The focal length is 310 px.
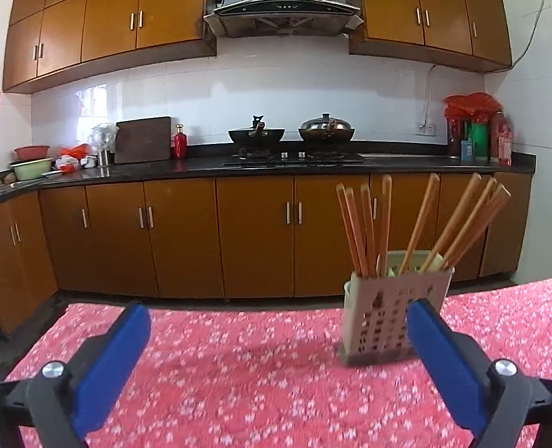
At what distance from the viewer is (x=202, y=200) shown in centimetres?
152.9

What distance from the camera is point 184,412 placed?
30.5 cm

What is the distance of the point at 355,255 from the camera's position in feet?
1.050

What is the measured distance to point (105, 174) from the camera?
5.238 feet

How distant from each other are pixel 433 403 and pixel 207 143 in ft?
6.511

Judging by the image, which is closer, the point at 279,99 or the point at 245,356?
the point at 245,356

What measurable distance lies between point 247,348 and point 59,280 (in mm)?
1889

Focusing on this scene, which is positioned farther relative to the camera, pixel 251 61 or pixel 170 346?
pixel 251 61

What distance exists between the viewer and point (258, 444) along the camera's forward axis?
0.268 metres

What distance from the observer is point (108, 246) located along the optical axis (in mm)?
1598

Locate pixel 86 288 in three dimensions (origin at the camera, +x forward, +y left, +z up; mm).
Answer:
(1692, 1206, -416)

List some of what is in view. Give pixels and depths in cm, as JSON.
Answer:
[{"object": "perforated grey utensil holder", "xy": [392, 318], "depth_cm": 36.1}, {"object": "red floral cloth", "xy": [256, 418], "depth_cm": 30.3}]

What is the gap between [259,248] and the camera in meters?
1.606

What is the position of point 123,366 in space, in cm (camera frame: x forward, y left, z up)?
(8.5, 5.0, -4.7)

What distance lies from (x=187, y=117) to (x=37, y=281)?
1.458m

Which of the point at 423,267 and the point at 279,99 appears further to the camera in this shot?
the point at 279,99

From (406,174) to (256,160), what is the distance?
0.796 meters

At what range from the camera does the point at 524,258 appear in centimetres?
160.6
